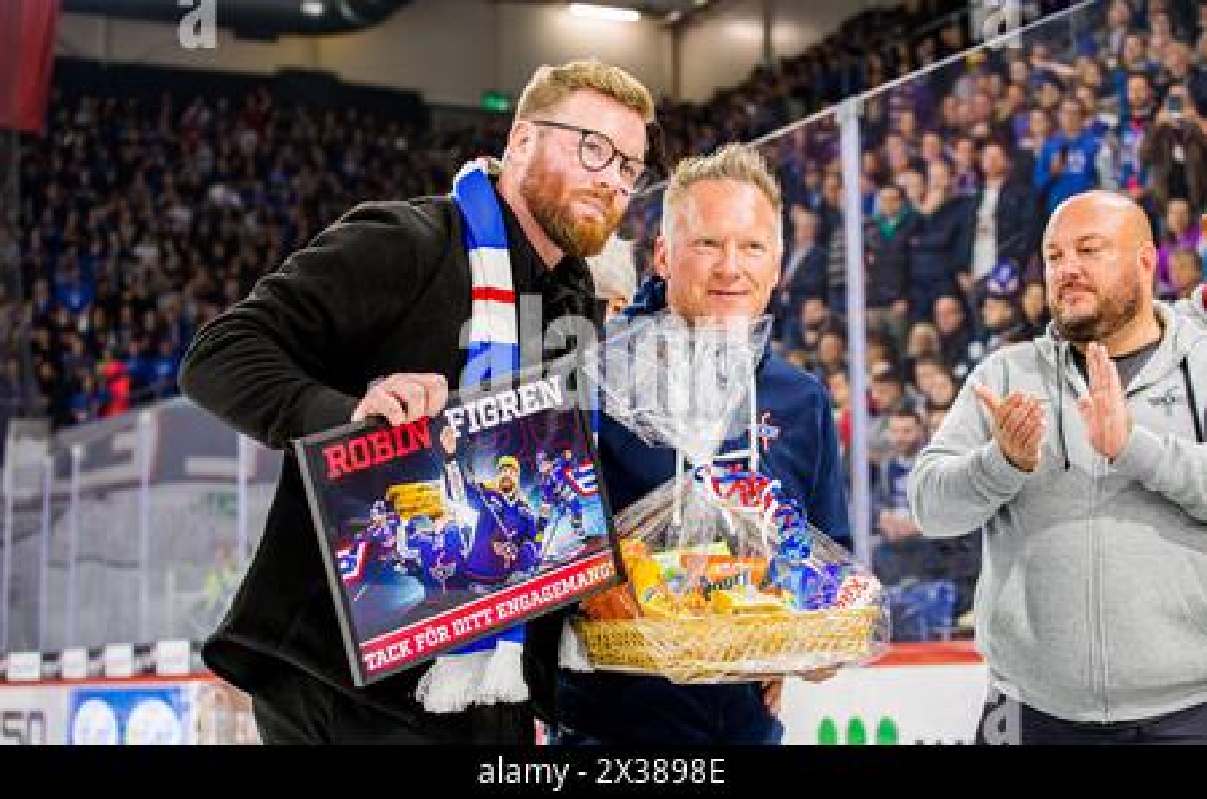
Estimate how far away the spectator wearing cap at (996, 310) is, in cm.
410.9
